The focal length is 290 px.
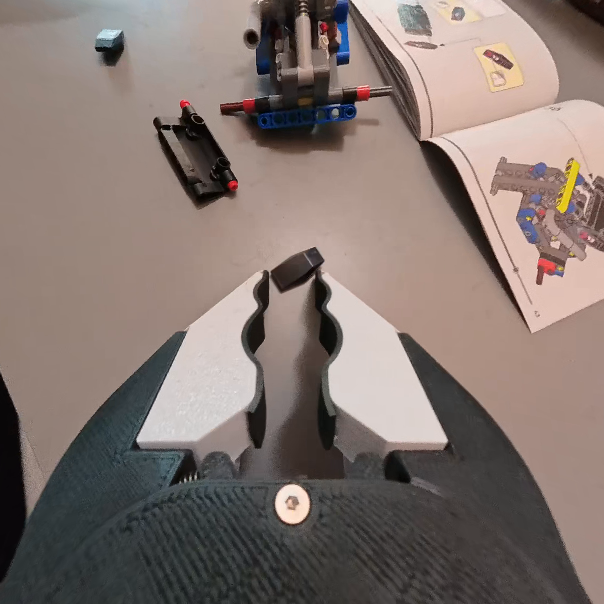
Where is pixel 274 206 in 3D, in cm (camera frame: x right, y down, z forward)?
(-1.7, -5.5, 16.7)

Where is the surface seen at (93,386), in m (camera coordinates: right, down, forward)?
(-0.098, 0.039, 0.133)

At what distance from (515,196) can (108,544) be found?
0.720 ft

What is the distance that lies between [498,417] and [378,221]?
0.392 feet

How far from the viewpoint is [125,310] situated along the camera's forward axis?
0.470ft

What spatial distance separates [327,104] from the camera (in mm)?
163

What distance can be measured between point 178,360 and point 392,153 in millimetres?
176

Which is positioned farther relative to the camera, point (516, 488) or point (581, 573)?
point (581, 573)

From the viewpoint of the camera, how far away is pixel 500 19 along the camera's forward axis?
20.5 cm

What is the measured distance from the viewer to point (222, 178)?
0.526 ft

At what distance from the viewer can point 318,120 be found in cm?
16.5

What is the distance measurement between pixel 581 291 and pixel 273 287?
6.88 inches

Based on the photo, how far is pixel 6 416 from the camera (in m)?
0.136

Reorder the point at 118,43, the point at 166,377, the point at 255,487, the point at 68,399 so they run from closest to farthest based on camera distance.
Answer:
1. the point at 255,487
2. the point at 166,377
3. the point at 68,399
4. the point at 118,43

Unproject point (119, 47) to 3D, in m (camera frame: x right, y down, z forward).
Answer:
(-0.117, -0.162, 0.181)

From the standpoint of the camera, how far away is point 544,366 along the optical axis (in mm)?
160

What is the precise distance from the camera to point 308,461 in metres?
0.136

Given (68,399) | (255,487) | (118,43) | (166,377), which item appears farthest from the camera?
(118,43)

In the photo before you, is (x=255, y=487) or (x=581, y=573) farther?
(x=581, y=573)

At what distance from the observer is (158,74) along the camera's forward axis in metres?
0.181

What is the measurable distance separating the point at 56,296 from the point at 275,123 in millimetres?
148

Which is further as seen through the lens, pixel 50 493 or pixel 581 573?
pixel 581 573
